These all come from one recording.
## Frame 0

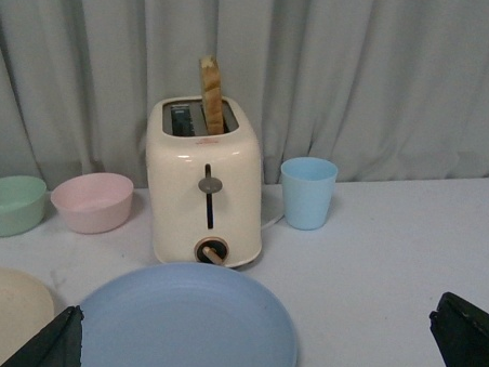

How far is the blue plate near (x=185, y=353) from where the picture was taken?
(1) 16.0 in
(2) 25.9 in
(1)
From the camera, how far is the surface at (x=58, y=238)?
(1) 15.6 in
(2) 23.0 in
(2)
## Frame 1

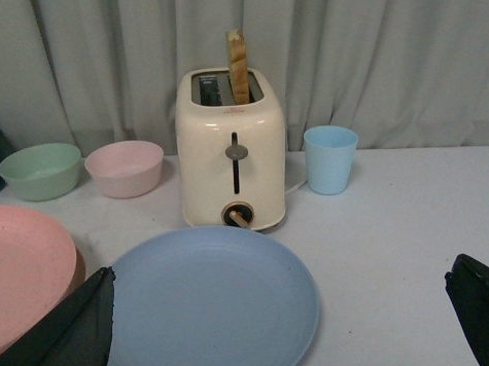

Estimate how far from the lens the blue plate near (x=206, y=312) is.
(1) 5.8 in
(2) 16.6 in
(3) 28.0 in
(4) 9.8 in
(2)
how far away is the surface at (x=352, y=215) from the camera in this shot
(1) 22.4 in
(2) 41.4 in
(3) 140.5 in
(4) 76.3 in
(1)
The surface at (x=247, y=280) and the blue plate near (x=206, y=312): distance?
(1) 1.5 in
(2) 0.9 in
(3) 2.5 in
(3)
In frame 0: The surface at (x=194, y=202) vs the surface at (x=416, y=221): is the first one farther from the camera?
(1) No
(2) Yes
(1)
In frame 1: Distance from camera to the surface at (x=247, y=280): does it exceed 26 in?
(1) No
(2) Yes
(1)
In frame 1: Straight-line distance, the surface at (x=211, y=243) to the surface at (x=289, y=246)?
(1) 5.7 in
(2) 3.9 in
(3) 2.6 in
(2)
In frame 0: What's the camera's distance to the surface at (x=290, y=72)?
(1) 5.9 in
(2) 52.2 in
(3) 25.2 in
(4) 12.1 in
(3)
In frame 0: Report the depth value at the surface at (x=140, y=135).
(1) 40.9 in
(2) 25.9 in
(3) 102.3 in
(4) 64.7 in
(2)
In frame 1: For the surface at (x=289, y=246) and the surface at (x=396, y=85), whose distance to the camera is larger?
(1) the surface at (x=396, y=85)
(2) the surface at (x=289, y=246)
(1)
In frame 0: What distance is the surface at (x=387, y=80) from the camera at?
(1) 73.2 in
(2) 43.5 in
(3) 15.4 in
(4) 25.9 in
(4)
